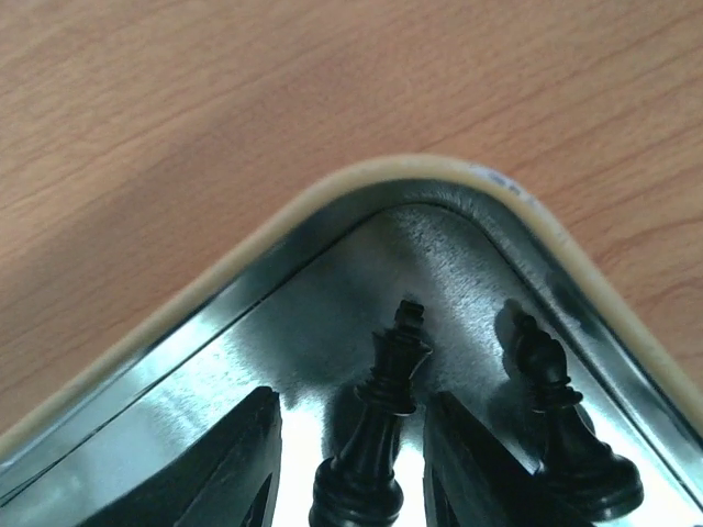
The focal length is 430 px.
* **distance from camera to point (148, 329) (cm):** 11
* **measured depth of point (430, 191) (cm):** 10
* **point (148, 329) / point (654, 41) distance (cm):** 14
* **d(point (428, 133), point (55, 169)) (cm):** 10
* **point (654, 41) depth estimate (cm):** 9
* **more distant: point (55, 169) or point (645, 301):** point (55, 169)
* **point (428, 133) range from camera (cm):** 10
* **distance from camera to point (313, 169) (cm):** 10
